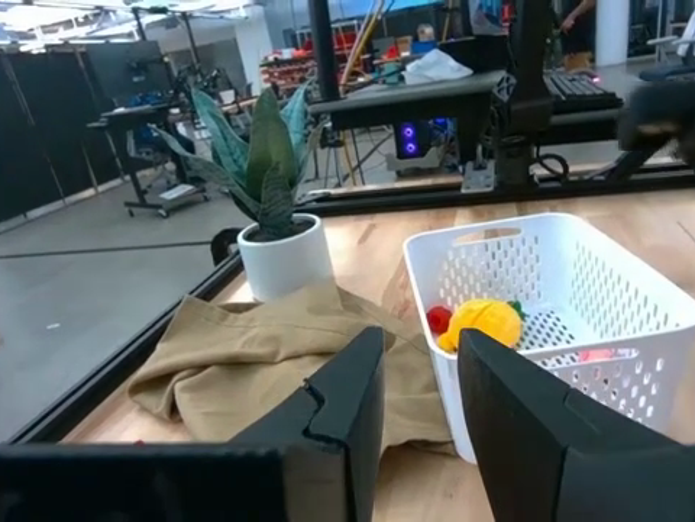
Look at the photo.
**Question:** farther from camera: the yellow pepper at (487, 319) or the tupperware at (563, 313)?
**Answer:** the tupperware

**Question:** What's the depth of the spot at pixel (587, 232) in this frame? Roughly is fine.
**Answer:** 359 mm

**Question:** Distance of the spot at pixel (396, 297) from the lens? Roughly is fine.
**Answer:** 497 mm

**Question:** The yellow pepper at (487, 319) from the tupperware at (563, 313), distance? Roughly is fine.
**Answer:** 109 mm

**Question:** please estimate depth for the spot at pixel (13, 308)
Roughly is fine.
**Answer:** 2706 mm

